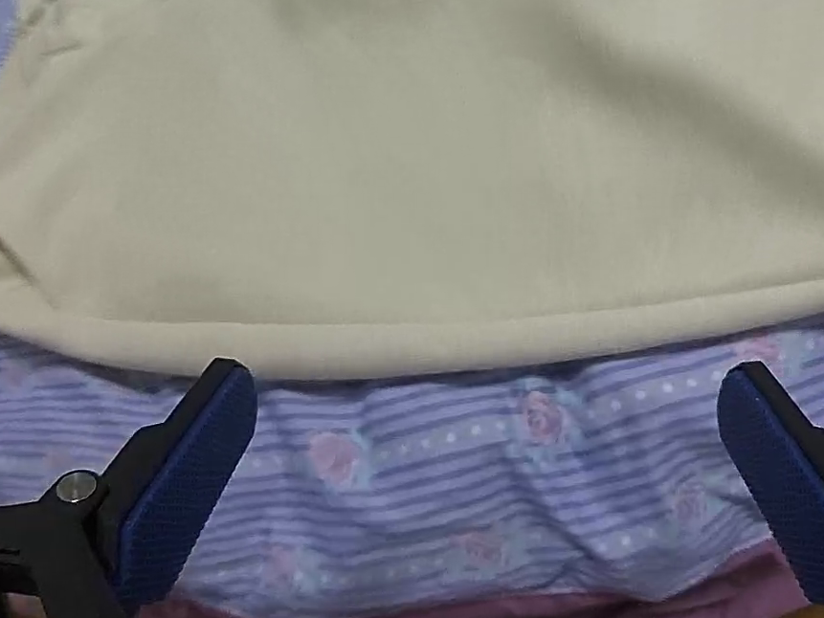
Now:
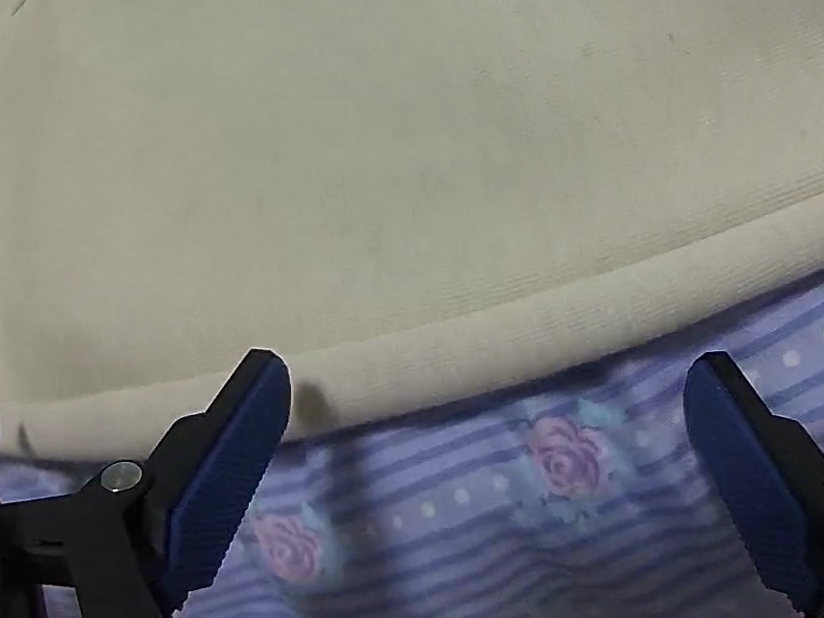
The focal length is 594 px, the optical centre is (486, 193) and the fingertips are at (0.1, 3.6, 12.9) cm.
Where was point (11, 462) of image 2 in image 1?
[59, 364]
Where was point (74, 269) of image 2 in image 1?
[196, 229]
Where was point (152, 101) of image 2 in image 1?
[299, 127]
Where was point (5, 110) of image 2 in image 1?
[139, 82]
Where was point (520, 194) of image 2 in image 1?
[551, 257]
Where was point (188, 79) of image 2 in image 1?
[333, 122]
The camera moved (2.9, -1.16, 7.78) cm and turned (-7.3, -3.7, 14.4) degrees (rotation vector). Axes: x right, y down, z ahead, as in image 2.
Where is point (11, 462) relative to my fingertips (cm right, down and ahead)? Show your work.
Same point in image 1: (59, 364)
Lens distortion: too large to triangulate
Depth ≈ 16.3 cm
Right of the camera ≈ -19.3 cm
Down from the camera ≈ 10.9 cm
Offset = (right, down, depth) − fingertips = (-19.3, 10.9, 16.3) − (0.1, 3.6, 12.9) = (-19.4, 7.3, 3.4) cm
Between the fingers? no
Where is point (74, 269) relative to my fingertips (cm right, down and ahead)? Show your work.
Same point in image 1: (196, 229)
Lens distortion: too large to triangulate
Depth ≈ 15.4 cm
Right of the camera ≈ -13.1 cm
Down from the camera ≈ 2.4 cm
Offset = (right, down, depth) − fingertips = (-13.1, 2.4, 15.4) − (0.1, 3.6, 12.9) = (-13.2, -1.2, 2.5) cm
Between the fingers? no
